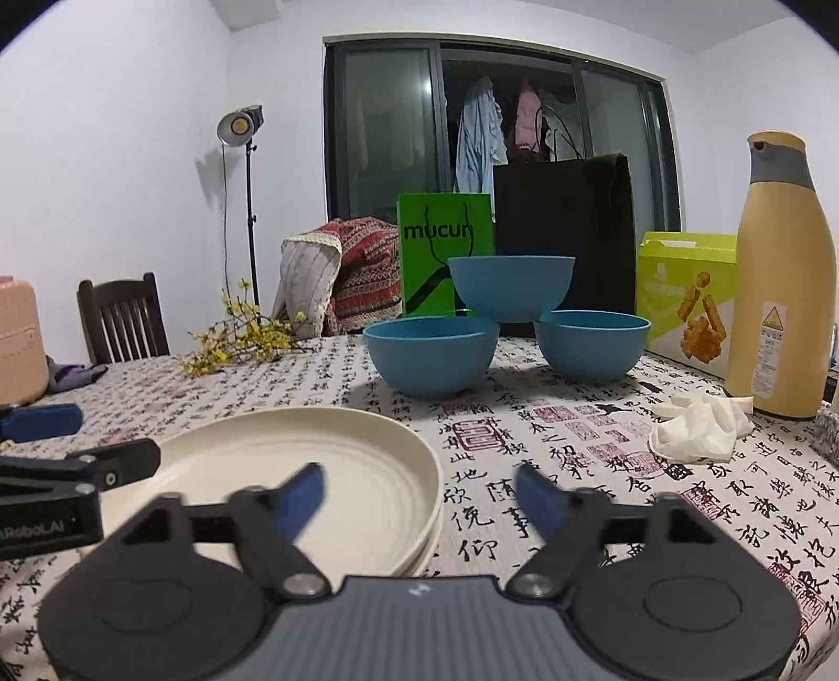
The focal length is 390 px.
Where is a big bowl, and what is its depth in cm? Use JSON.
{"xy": [426, 358], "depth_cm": 37.4}
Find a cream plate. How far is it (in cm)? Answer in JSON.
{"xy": [374, 521], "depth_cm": 18.4}
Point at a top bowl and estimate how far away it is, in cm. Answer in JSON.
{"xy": [511, 289], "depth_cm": 39.4}
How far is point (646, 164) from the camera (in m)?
2.12
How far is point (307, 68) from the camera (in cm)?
166.4
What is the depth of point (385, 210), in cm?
210.5
